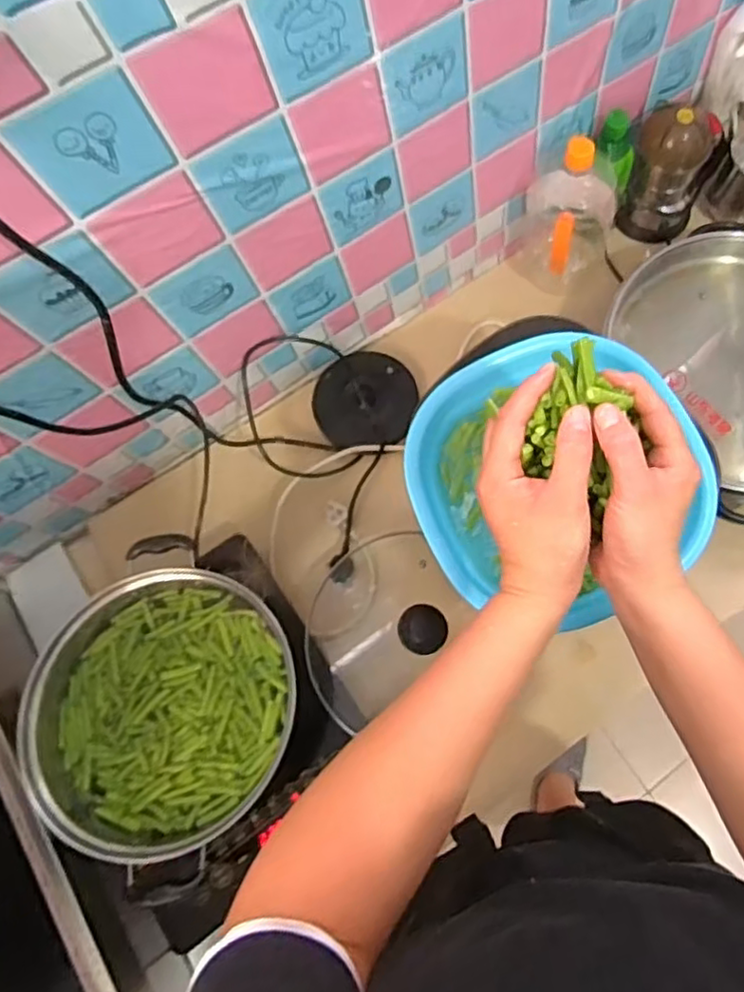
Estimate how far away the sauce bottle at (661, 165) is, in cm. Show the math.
Opposite edges: (689, 104), (637, 241)
Real size ≈ 22.0 cm
Size in pixels = √((689 - 637)² + (241 - 104)²) = 147 px
Focal length ≈ 650 px
Depth = focal length × real size / size in pixels = 650 × 22.0 / 147 = 97.3 cm
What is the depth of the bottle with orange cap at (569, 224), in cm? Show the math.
Opposite edges: (589, 137), (541, 288)
Real size ≈ 22.1 cm
Size in pixels = √((589 - 541)² + (288 - 137)²) = 158 px
Depth = focal length × real size / size in pixels = 650 × 22.1 / 158 = 90.9 cm
